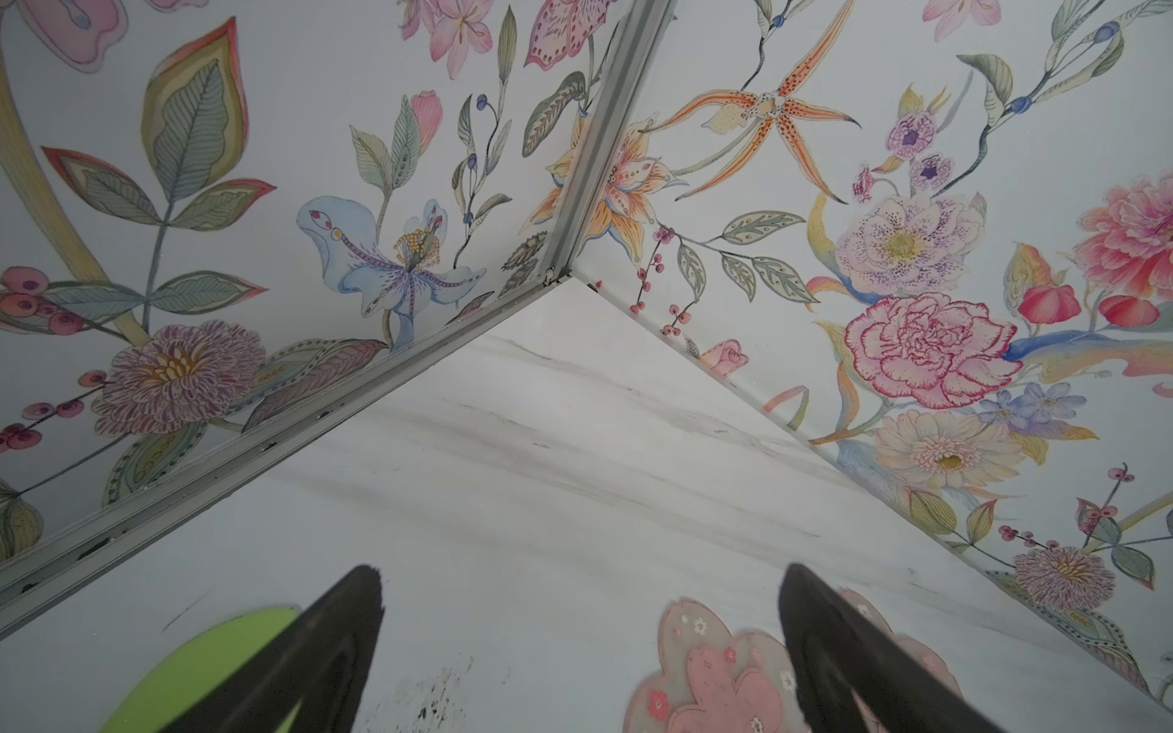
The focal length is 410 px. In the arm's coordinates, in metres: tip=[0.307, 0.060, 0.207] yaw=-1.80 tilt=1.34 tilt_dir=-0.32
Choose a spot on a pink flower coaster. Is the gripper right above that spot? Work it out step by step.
Pink flower coaster: pixel (716, 672)
Going straight down, the gripper lands: below the image
Error right in the image: about 0.182 m
Error up in the image: about 0.046 m
Image right, in the arm's axes = (cos(yaw), sin(yaw)) = (cos(-1.80), sin(-1.80)) = (-0.227, -0.974)
Image up, in the arm's axes = (-sin(yaw), cos(yaw)) = (0.974, -0.227)
Move = error right * image right + error up * image up = 0.182 * (-0.227, -0.974) + 0.046 * (0.974, -0.227) = (0.003, -0.188) m
Target = tip + move = (0.307, 0.060) + (0.003, -0.188) = (0.310, -0.128) m
Length of the move = sqrt(0.003^2 + (-0.188)^2) = 0.188 m
Lined up (within 0.02 m)? 0.188 >= 0.02, so no
